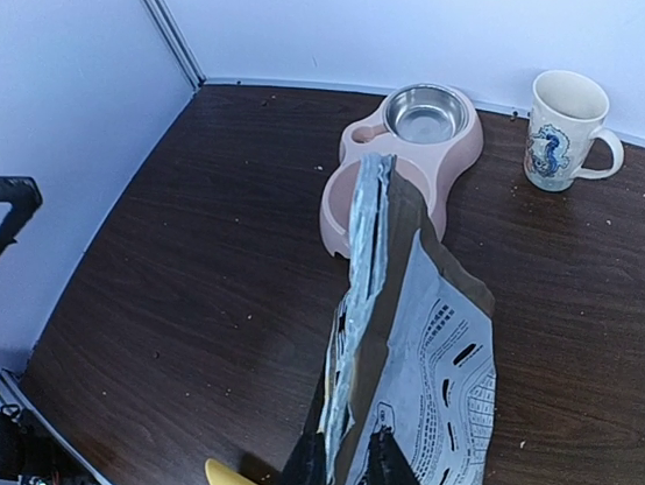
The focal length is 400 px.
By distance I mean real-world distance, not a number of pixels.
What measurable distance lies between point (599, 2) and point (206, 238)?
63.2cm

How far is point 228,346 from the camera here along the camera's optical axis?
46.4 cm

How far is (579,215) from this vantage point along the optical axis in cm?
43.4

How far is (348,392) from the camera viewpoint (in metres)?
0.10

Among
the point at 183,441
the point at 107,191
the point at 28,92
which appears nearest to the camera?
the point at 183,441

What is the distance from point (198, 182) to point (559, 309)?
55.4 centimetres

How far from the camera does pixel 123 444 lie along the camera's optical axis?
425 mm

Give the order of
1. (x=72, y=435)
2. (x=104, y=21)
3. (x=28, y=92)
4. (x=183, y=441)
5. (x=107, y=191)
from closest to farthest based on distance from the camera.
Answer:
(x=183, y=441) < (x=72, y=435) < (x=28, y=92) < (x=104, y=21) < (x=107, y=191)

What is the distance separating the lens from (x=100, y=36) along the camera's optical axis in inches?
22.84

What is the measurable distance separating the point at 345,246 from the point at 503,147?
279mm

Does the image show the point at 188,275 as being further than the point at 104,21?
No

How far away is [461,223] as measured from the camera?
0.47 m

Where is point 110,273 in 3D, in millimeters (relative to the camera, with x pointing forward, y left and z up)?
(575, 343, -50)

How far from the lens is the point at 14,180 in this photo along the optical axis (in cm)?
15.0

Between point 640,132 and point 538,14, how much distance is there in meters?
0.26

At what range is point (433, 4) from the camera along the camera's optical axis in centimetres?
47.3

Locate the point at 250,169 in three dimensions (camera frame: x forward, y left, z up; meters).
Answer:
(0.607, 0.113, 0.113)

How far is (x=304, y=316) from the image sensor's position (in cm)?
46.1

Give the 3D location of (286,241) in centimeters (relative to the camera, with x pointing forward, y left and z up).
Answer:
(52.1, 4.7, 0.1)

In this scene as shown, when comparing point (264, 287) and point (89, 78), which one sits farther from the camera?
point (89, 78)

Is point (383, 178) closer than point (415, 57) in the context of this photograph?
Yes

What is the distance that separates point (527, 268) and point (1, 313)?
0.80 m

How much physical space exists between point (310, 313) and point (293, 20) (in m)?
0.48
